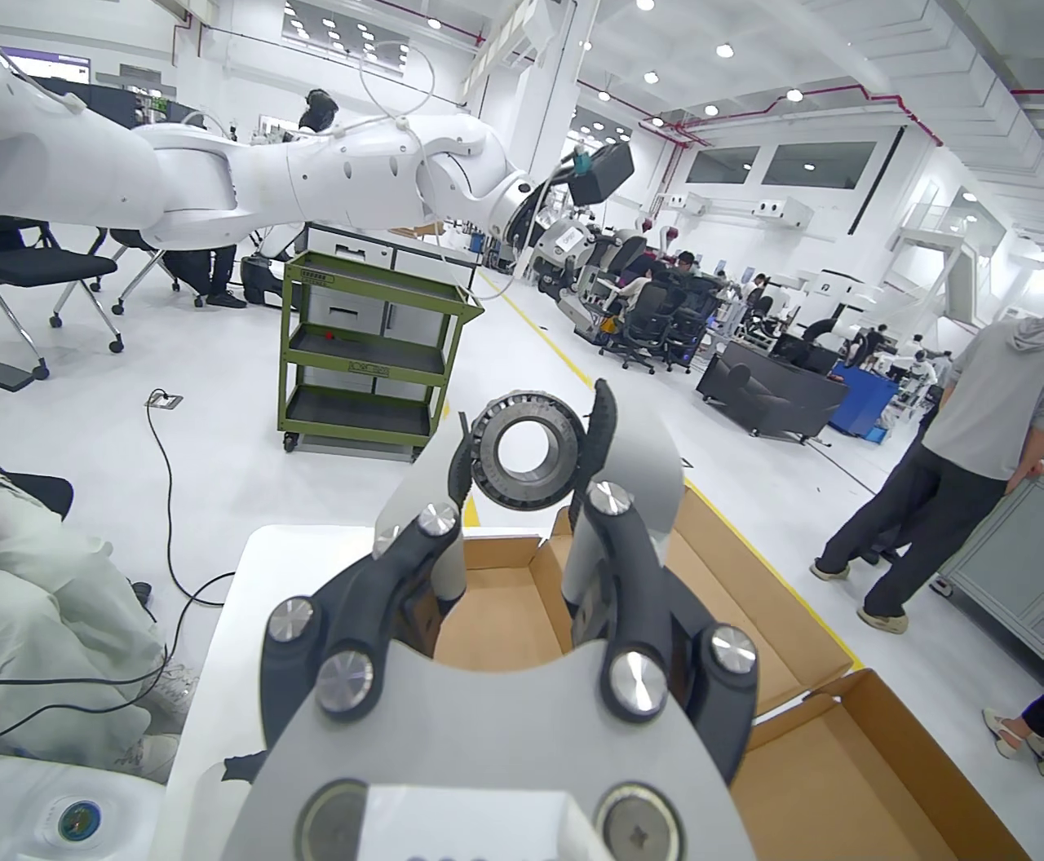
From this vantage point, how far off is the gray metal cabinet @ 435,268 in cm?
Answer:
172.5 cm
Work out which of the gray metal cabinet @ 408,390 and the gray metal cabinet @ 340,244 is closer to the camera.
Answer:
the gray metal cabinet @ 340,244
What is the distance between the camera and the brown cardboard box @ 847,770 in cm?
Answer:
30.7 cm
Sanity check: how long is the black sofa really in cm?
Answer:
109.6 cm
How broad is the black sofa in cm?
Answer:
64.2 cm
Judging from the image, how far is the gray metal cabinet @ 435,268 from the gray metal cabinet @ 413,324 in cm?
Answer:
27.3 cm
